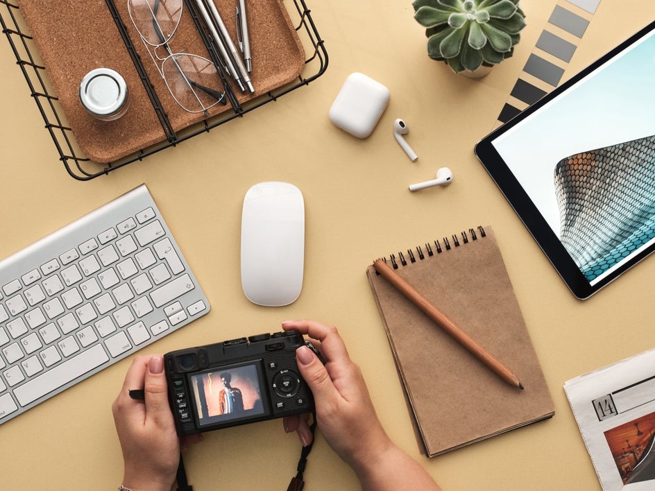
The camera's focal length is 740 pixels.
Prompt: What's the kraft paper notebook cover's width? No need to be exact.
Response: 12 centimetres

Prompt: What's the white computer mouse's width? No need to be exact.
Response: 6 centimetres

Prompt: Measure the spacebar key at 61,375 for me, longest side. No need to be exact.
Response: 9 centimetres

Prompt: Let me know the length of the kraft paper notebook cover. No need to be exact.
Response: 19 centimetres

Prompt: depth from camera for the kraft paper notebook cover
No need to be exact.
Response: 68 centimetres

